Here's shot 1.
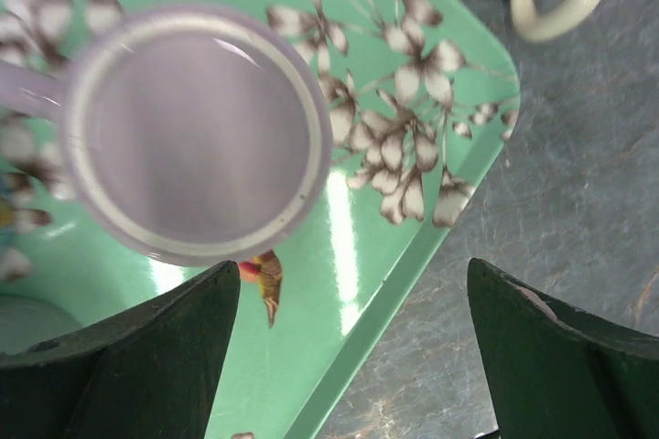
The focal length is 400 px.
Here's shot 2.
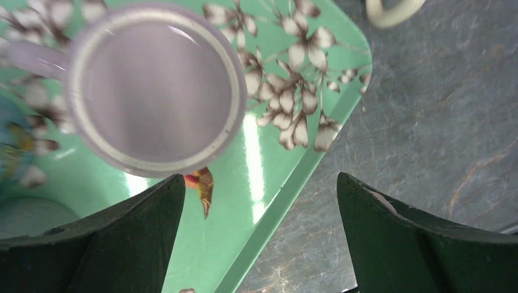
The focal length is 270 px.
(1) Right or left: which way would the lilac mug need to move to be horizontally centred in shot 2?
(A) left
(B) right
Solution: (B)
